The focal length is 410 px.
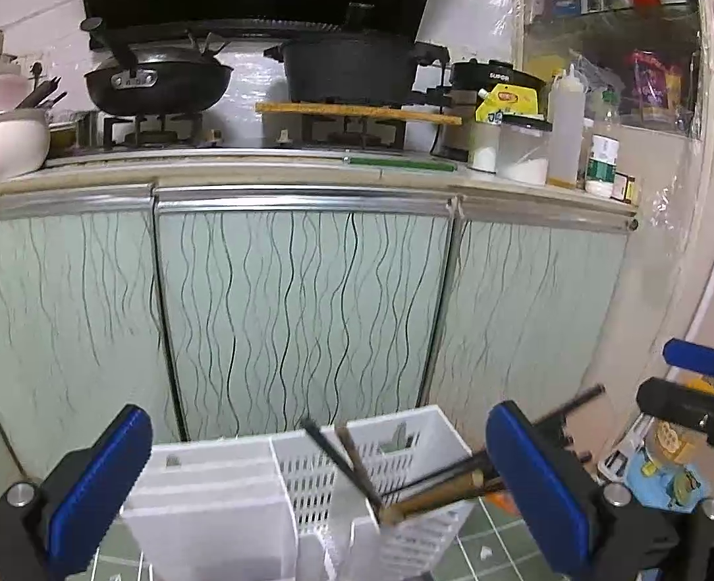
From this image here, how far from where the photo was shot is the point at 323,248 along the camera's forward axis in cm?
59.4

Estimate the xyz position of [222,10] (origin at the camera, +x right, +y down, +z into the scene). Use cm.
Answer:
(-32.2, -72.1, 81.3)

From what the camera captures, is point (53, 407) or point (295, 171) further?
point (53, 407)

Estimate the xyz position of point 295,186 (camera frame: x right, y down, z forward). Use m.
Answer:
(-0.084, -0.146, 0.549)

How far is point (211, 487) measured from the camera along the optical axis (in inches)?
8.51

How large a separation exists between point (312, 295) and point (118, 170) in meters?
0.349

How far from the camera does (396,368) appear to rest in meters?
0.709

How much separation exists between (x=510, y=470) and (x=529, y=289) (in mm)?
656

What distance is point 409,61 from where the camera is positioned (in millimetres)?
734

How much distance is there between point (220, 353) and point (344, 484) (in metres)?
0.390

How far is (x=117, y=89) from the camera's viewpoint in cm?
58.0

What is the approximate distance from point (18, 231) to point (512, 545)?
811 mm

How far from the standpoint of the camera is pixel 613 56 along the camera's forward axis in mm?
723

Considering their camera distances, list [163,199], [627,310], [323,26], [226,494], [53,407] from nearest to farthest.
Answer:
[226,494], [163,199], [53,407], [627,310], [323,26]

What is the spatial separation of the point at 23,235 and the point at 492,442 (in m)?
0.678

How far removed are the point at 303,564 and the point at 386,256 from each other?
18.26 inches

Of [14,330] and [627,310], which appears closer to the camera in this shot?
[14,330]

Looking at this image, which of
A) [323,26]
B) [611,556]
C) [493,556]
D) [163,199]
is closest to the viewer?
[611,556]

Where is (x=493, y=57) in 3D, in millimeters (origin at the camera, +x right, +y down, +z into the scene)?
(437, -716, 1055)

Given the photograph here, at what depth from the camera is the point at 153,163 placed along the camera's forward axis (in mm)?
518

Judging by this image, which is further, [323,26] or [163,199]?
[323,26]

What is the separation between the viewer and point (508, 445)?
97 millimetres

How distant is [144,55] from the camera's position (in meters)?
0.561
